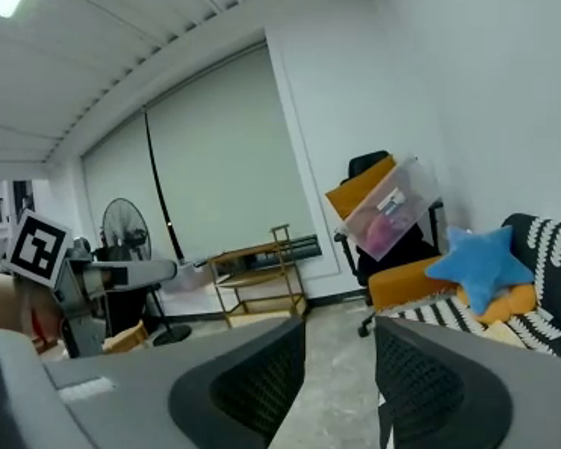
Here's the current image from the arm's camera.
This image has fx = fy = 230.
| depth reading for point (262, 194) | 2.1 m |
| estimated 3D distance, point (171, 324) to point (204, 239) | 1.1 m |
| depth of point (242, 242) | 2.3 m |
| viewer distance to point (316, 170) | 1.8 m |
